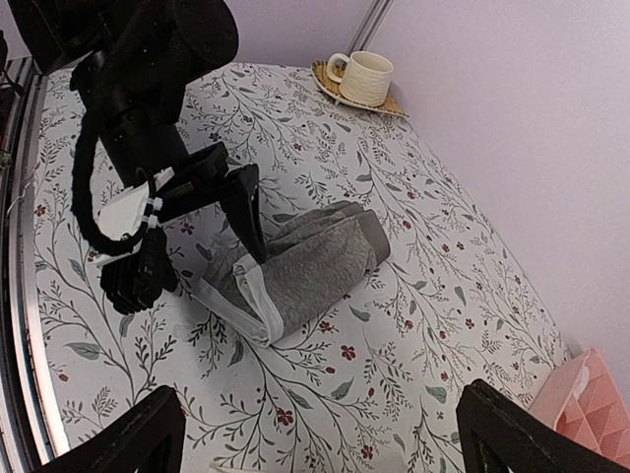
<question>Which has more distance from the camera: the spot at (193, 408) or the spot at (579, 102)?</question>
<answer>spot at (579, 102)</answer>
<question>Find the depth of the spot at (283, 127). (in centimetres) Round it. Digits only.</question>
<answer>52</answer>
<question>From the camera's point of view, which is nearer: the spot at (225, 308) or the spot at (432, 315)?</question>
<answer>spot at (225, 308)</answer>
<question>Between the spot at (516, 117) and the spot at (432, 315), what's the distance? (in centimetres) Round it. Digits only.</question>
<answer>40</answer>
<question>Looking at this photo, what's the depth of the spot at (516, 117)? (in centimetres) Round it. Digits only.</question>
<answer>51</answer>
